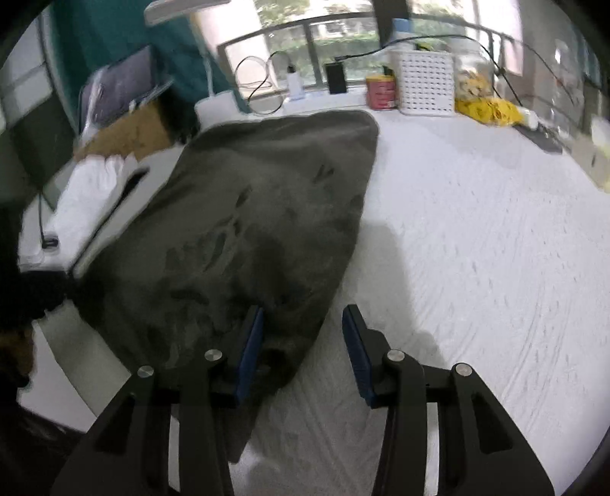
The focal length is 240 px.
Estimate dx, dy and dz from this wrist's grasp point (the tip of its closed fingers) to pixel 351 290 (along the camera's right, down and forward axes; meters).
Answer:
(0.028, -0.012, 0.007)

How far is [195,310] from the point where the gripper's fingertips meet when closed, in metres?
0.067

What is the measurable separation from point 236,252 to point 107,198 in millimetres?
366

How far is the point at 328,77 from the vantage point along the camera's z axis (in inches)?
13.92

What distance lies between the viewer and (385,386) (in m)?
0.065

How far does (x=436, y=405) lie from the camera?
0.266 feet

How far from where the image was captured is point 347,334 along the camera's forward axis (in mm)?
105

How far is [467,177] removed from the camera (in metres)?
0.180

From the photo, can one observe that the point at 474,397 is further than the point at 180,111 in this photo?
No

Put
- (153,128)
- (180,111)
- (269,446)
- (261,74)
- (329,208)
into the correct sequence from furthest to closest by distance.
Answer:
(261,74), (180,111), (153,128), (329,208), (269,446)

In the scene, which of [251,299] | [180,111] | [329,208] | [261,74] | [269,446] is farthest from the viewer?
[261,74]

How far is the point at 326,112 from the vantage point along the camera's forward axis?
259mm

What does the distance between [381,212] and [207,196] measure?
150 millimetres

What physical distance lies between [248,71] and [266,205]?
6.719 feet

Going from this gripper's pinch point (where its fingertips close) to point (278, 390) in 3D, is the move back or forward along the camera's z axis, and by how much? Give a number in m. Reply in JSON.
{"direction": "back", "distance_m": 0.024}

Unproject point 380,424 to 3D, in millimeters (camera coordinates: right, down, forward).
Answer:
(37, 82, 83)

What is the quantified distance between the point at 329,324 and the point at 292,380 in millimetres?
37

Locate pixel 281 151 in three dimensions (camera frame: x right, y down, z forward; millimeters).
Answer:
(-20, -98, 222)

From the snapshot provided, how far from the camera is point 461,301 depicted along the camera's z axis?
0.112 metres

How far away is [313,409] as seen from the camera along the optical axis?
96 mm

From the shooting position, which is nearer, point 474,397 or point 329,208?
point 474,397

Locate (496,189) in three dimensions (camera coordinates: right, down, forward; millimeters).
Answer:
(184, -56, 161)

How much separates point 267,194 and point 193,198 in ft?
0.262

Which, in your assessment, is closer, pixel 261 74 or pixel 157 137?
pixel 157 137

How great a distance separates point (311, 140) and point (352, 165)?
0.194 ft

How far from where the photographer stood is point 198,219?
0.180m

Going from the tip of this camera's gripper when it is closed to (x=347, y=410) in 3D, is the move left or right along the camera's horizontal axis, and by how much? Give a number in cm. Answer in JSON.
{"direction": "right", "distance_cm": 2.1}
